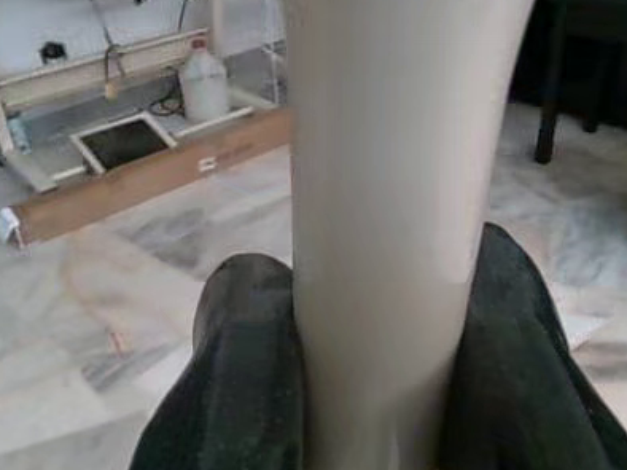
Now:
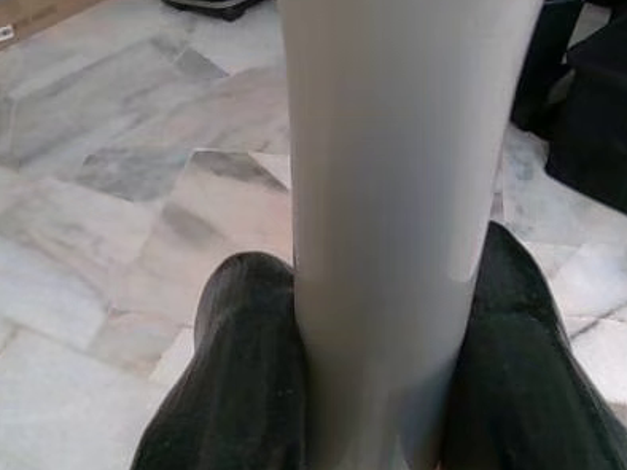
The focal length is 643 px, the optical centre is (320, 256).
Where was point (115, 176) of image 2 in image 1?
hidden
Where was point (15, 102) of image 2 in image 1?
[216, 225]
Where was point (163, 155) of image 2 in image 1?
hidden
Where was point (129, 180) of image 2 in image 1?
hidden
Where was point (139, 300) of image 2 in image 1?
hidden
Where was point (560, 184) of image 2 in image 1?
out of view
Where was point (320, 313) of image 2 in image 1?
on the gripper
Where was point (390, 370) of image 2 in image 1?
moved
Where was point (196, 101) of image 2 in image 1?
hidden
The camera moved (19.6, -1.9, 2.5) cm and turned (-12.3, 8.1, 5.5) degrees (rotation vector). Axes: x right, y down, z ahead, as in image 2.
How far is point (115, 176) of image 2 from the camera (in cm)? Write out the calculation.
Match in image 1: hidden, so can't triangulate
Depth ~ 122.4 cm
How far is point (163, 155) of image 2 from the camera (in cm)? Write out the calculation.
Match in image 1: hidden, so can't triangulate
Depth ~ 126.0 cm
